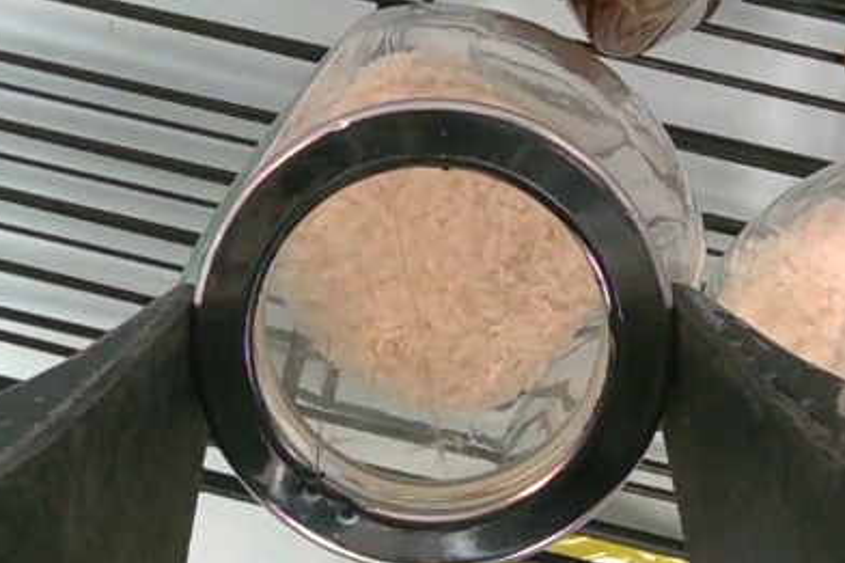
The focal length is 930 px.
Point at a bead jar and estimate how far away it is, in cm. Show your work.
Location: (453, 240)
Edges: (246, 171), (657, 418)
Span in the image = sqrt((657 - 246)**2 + (418 - 171)**2) = 480 px
Physical span ~ 6.8 cm
Depth = focal length * physical span / span in the image = 930 * 6.8 / 480 = 13.2 cm
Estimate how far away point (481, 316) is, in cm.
13.4
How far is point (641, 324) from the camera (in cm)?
13.3
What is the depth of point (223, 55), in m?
0.383
